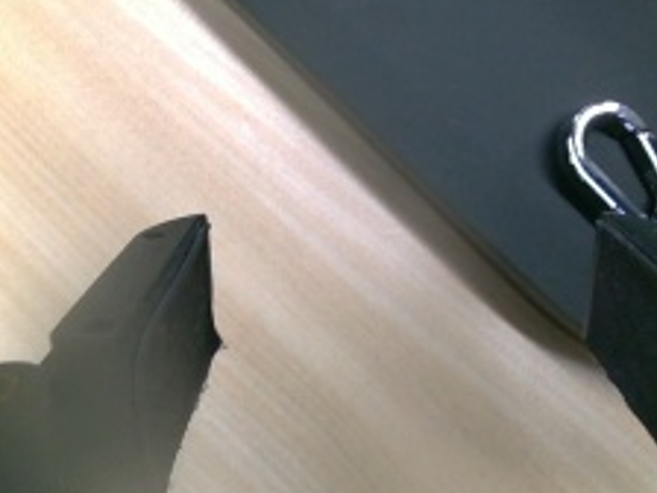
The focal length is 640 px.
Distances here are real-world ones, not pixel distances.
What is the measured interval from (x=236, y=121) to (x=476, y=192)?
0.063 meters

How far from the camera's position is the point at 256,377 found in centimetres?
16.1

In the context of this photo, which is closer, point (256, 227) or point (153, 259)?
point (153, 259)

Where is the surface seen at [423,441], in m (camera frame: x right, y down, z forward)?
(0.024, 0.048, 0.158)

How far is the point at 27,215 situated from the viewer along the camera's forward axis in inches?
6.46

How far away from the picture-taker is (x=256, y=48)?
161mm

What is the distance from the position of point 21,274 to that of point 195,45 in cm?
7.3

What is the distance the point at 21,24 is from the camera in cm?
16.5

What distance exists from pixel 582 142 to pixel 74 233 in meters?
0.129

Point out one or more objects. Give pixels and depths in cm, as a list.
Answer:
- small silver carabiner clip (620, 162): 15.5 cm
- tray (605, 1): 15.5 cm

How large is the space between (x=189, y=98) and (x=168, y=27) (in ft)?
0.063

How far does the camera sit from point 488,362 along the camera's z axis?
158 millimetres

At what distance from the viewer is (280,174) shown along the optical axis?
16.1 cm

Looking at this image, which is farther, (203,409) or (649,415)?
(203,409)

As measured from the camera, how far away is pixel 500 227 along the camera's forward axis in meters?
0.157

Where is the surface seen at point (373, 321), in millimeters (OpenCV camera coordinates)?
(11, 18, 159)

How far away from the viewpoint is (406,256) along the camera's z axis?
159mm
